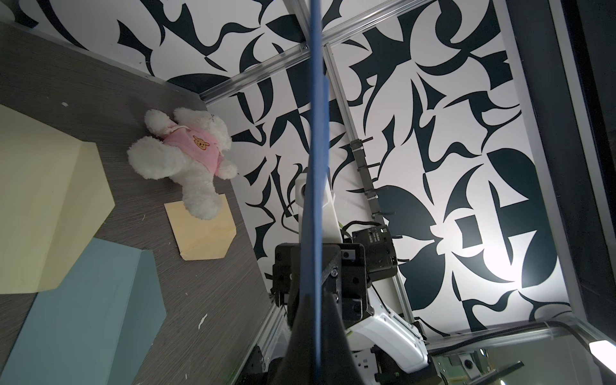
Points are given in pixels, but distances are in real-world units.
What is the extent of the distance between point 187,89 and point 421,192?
823 millimetres

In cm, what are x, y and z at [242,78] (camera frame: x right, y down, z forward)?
(-24.6, -34.4, 73.9)

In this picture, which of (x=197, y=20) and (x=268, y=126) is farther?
(x=268, y=126)

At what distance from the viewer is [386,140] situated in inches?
28.12

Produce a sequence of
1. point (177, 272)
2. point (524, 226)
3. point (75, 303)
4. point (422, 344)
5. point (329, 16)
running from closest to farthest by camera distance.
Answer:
1. point (75, 303)
2. point (422, 344)
3. point (177, 272)
4. point (329, 16)
5. point (524, 226)

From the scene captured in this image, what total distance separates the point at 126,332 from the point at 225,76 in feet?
2.218

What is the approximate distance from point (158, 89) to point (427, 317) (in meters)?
1.064

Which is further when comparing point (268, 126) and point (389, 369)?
point (268, 126)

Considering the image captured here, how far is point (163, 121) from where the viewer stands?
47.3cm

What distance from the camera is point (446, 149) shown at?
2.249ft

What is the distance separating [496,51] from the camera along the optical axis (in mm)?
632

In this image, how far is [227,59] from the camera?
0.647 m

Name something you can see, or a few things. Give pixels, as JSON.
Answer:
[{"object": "envelope", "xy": [315, 133]}]

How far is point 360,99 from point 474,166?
1.348ft

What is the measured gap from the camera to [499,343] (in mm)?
693

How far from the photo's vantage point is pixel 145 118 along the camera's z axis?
46.2 centimetres

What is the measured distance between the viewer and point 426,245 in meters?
0.726

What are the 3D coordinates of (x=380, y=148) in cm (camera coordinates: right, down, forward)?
(22.6, -11.6, 72.0)
